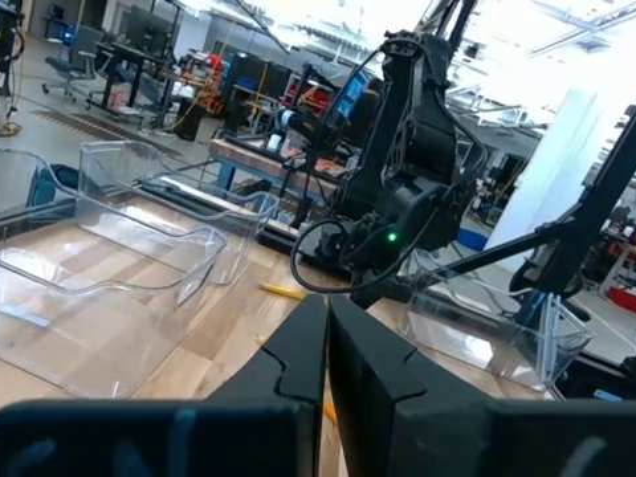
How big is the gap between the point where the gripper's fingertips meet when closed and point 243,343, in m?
0.36

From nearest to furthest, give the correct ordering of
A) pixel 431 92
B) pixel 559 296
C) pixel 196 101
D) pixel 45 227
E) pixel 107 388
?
pixel 107 388
pixel 45 227
pixel 431 92
pixel 559 296
pixel 196 101

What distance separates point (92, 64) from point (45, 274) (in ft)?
15.75

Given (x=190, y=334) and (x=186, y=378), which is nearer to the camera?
(x=186, y=378)

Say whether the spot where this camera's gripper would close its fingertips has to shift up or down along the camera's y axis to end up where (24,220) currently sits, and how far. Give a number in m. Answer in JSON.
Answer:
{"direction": "up", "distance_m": 0.042}

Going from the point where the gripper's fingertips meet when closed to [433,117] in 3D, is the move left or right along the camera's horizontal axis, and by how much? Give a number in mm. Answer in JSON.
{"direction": "right", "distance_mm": 146}

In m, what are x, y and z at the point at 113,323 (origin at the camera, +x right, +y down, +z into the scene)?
(-0.194, 0.081, 0.394)

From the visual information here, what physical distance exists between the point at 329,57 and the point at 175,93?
5.520ft

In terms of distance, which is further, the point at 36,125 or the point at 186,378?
the point at 36,125

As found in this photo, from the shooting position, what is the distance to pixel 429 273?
0.73 metres

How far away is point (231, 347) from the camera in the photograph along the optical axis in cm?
43.2

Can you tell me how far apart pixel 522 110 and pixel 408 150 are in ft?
15.27

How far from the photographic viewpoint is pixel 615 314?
163.86 inches

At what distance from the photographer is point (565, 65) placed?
4.37m

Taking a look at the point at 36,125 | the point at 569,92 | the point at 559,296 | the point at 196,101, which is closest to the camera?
the point at 559,296

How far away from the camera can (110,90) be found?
4.37 metres

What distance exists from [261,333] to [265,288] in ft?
0.39

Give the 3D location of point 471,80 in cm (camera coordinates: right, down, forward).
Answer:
(164.7, -171.3, 474.0)

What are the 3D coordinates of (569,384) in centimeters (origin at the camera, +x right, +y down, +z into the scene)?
(43.9, 25.7, 77.1)

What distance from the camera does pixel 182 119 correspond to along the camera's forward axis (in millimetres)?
4487

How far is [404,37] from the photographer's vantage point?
2.105ft

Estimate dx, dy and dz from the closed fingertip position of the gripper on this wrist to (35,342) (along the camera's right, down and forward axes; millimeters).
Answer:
(-233, 64, 222)

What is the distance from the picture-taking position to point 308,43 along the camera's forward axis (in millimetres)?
4544

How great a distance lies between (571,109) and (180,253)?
4318mm

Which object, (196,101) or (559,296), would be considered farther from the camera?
(196,101)

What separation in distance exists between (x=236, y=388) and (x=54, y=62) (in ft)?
18.09

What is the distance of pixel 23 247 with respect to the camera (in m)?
0.45
